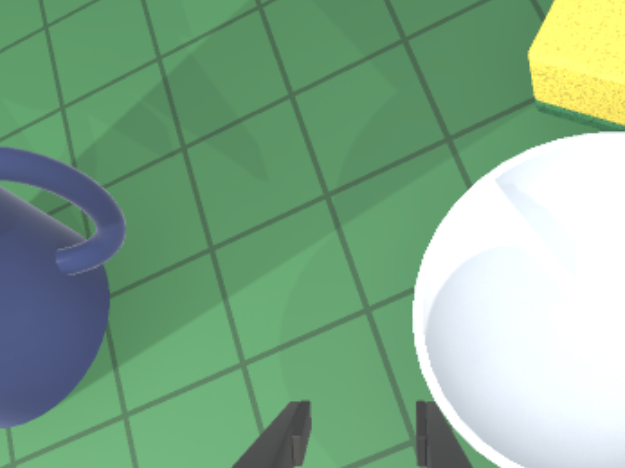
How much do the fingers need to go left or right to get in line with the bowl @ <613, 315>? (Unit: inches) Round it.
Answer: right by 3 in
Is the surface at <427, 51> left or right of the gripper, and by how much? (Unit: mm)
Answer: right by 19 mm
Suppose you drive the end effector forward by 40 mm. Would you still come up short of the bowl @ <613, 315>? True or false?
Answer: true
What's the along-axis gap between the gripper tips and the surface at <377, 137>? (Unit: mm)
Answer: about 123 mm
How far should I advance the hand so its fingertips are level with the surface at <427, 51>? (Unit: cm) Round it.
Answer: about 14 cm
